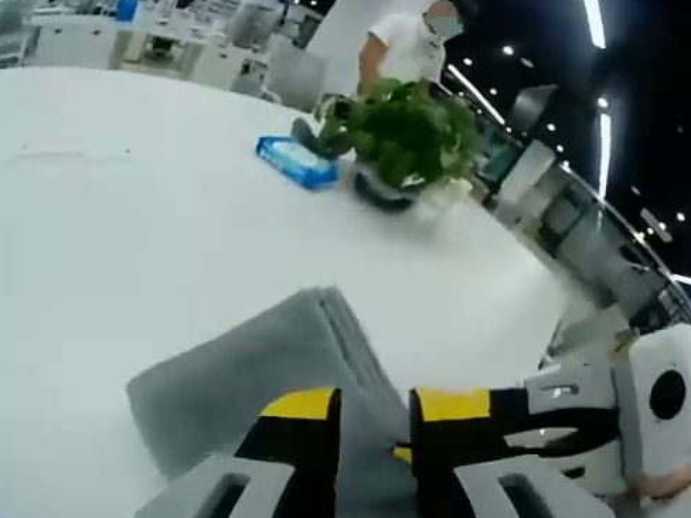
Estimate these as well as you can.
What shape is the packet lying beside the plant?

Roughly rectangular and flat

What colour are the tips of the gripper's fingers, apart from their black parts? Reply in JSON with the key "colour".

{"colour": "yellow"}

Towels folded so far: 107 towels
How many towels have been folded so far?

107 towels

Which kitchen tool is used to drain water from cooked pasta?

A colander

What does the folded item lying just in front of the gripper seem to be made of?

It seems to be made of soft cloth.

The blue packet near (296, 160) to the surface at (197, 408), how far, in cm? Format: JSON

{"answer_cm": 50.5}

